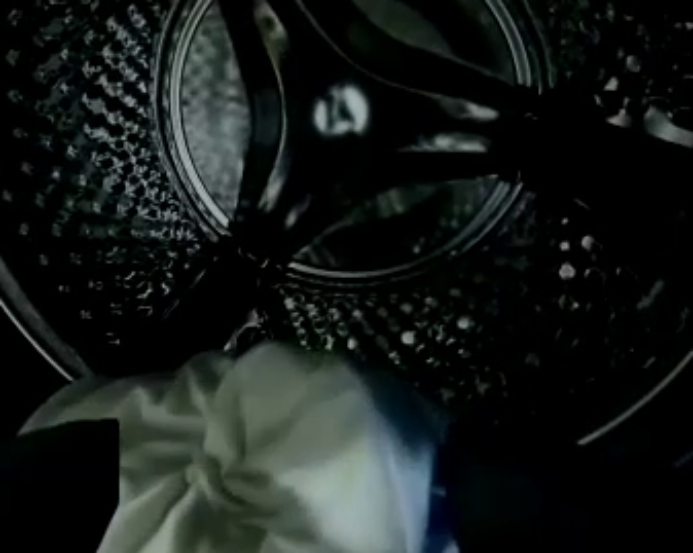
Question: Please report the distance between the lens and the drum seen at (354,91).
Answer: Roughly 0.366 m.

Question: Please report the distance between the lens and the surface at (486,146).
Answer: Roughly 0.380 m.

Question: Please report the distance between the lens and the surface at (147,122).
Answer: Roughly 0.336 m.

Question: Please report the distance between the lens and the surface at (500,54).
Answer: Roughly 0.325 m.

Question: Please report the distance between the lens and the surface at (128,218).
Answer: Roughly 0.317 m.

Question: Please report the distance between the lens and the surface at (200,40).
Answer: Roughly 0.335 m.

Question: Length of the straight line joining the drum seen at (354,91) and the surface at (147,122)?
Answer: Roughly 0.279 m.

